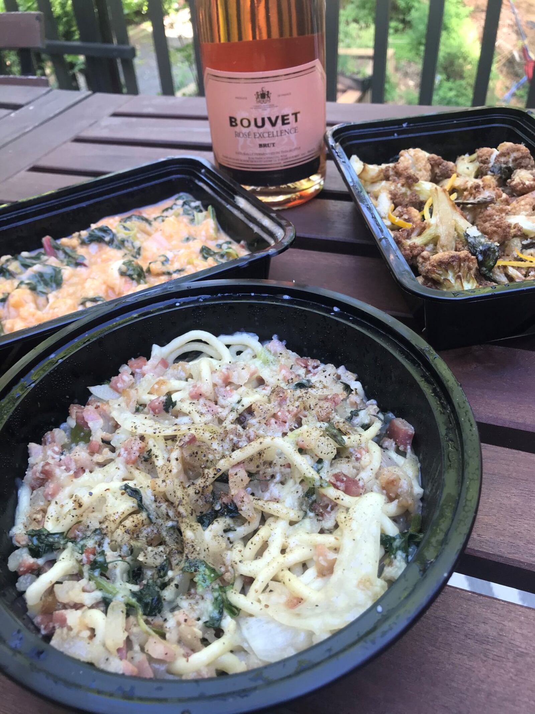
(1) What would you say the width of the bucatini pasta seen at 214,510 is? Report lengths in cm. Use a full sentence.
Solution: The physical width of the bucatini pasta seen at 214,510 comes out to 17.7 centimeters.
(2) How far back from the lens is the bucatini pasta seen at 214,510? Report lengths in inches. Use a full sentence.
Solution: Seen from the camera, the bucatini pasta seen at 214,510 lies at a depth of 12.6 inches.
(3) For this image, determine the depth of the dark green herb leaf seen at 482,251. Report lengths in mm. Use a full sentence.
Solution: The estimated depth of the dark green herb leaf seen at 482,251 from the camera is 415 millimeters.
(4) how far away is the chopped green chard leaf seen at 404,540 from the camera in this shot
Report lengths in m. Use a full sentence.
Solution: Looking through the camera, the chopped green chard leaf seen at 404,540 is about 0.300 meters away.
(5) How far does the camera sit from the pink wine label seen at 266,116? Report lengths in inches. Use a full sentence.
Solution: The pink wine label seen at 266,116 sits 18.8 inches from the camera.
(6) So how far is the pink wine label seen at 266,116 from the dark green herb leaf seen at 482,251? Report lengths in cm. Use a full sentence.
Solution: The direct distance between the pink wine label seen at 266,116 and the dark green herb leaf seen at 482,251 works out to 16.6 centimeters.
